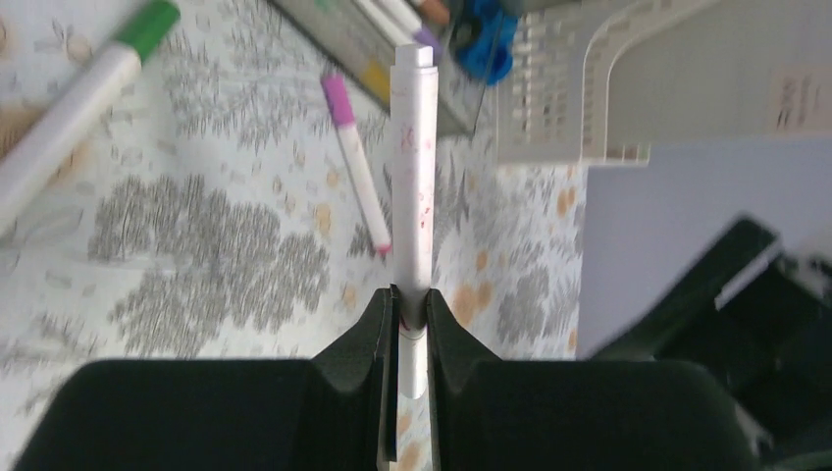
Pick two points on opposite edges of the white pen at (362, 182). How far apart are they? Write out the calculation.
True span ≈ 12.5 cm
Edge pixels: (330, 75), (384, 254)
Span in pixels = sqrt((384 - 330)^2 + (254 - 75)^2) = 187 px
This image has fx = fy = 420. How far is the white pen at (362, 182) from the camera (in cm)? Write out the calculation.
Distance = focal length * true span / span in pixels = 420 * 12.5 / 187 = 28.1 cm
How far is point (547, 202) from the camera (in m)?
0.565
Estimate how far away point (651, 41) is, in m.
0.416
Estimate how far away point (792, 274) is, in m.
0.224
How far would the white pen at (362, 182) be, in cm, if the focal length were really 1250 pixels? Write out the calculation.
Distance = focal length * true span / span in pixels = 1250 * 12.5 / 187 = 83.6 cm
